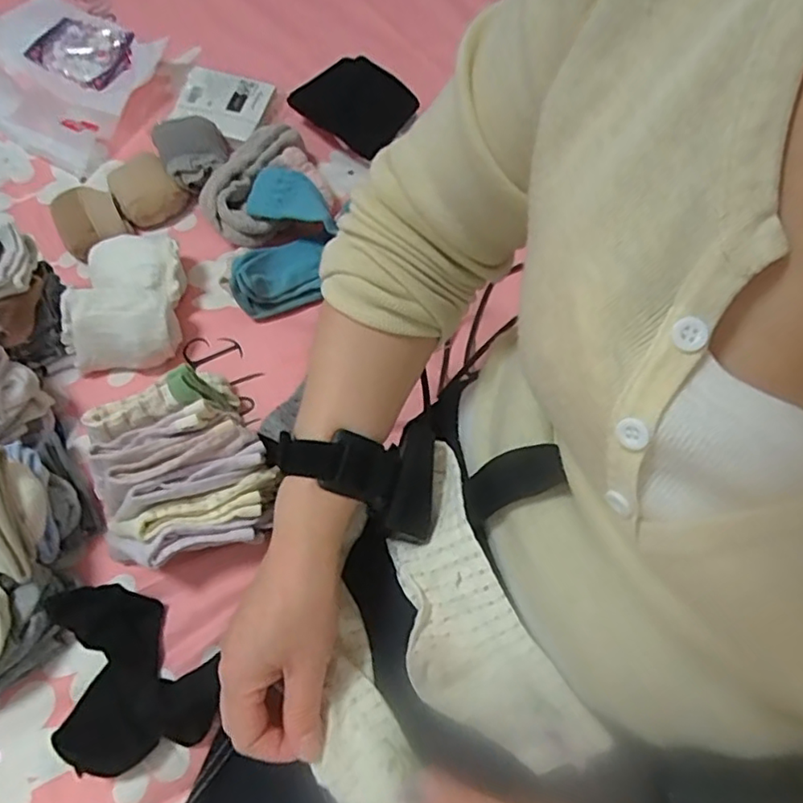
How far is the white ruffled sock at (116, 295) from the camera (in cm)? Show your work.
Edge pixels: (123, 235), (123, 371)
Physical size ≈ 12.5 cm
Apparent size = 371 − 235 = 136 px
Focal length ≈ 610 px
Depth = focal length × physical size / apparent size = 610 × 12.5 / 136 = 56.1 cm
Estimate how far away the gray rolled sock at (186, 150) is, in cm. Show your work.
Edge pixels: (154, 126), (209, 176)
Physical size ≈ 7.9 cm
Apparent size = √((209 − 154)² + (176 − 126)²) = 74 px
Depth = focal length × physical size / apparent size = 610 × 7.9 / 74 = 65.1 cm
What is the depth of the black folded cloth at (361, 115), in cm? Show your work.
Edge pixels: (315, 76), (395, 137)
Physical size ≈ 11.0 cm
Apparent size = √((395 − 315)² + (137 − 76)²) = 101 px
Depth = focal length × physical size / apparent size = 610 × 11.0 / 101 = 66.4 cm
